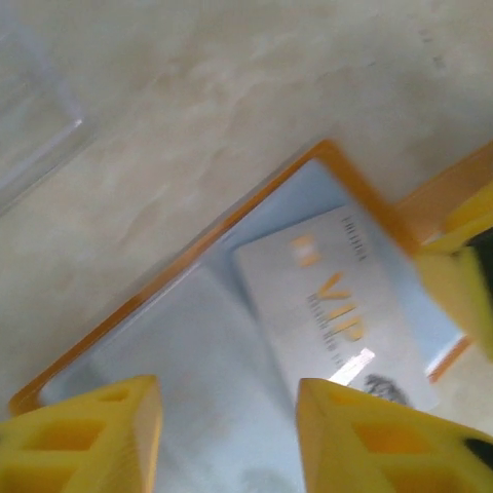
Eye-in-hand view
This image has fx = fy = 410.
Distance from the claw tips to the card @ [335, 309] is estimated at 8 centimeters.
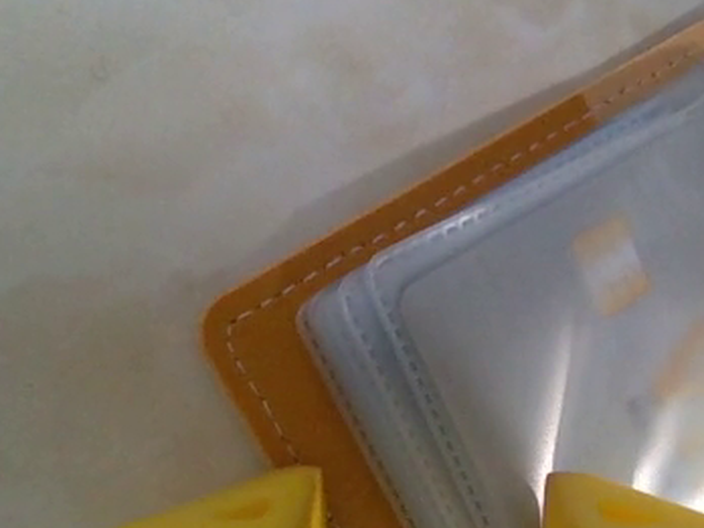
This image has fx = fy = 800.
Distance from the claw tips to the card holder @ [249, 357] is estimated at 3 centimeters.
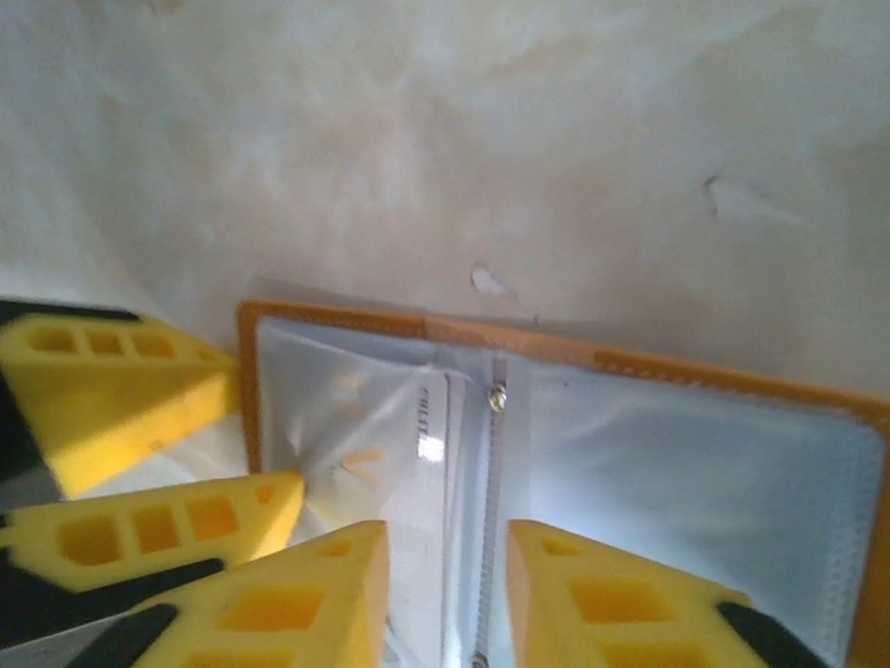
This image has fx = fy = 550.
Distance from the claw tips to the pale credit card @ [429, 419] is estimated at 4 centimeters.
